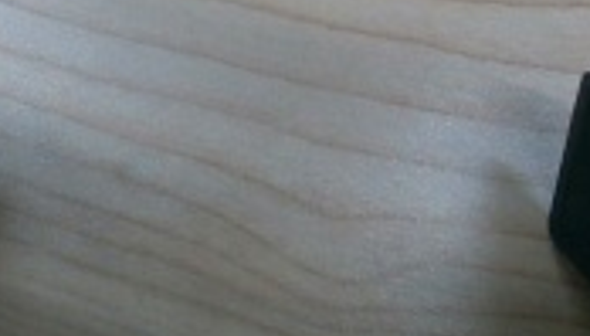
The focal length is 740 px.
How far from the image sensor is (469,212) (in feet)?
0.365

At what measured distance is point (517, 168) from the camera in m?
0.115

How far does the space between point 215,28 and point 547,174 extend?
2.12 inches

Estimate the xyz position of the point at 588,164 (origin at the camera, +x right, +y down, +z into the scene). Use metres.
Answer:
(0.033, -0.001, 0.091)

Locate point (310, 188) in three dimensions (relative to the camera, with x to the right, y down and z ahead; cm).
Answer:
(0.2, 0.3, 10.9)

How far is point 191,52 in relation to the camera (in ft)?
0.373

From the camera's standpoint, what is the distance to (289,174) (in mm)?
109

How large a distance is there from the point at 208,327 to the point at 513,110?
5.6 centimetres

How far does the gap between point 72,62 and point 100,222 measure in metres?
0.026

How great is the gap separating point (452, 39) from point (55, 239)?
6.8 centimetres

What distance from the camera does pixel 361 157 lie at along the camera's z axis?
0.112m

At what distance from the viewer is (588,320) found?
109 millimetres

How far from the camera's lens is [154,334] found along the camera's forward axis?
9.9 centimetres

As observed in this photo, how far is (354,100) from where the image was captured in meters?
0.115

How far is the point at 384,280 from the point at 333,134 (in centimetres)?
2.2

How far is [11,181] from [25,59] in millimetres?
20

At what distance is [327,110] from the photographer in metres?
0.113

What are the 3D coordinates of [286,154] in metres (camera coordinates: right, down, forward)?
(-0.002, -0.002, 0.110)
